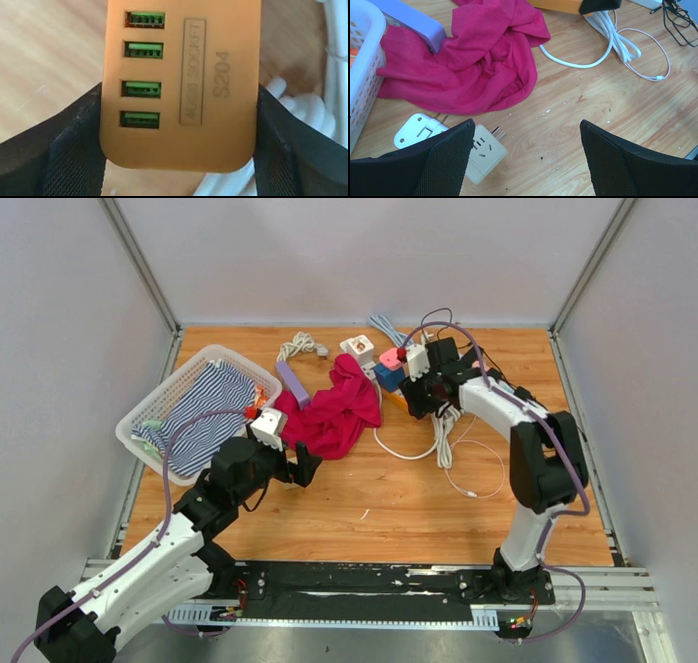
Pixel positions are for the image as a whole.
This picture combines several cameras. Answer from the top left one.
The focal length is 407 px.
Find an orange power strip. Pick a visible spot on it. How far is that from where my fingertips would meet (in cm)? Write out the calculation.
Where the fingertips would meet: pixel (180, 91), depth ≈ 14.9 cm
Orange power strip: pixel (183, 3), depth ≈ 12.2 cm
Ahead = object depth − fingertip depth = 12.2 − 14.9 = -2.7 cm
Right of the fingertips ≈ 0.2 cm
Down from the fingertips ≈ -3.0 cm
Straight-line distance = √(ahead² + right² + down²) = √((-2.7)² + 0.2² + (-3.0)²) = 4.0 cm
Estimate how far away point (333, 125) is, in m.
0.181
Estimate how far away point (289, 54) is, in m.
0.205
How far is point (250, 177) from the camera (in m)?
0.184
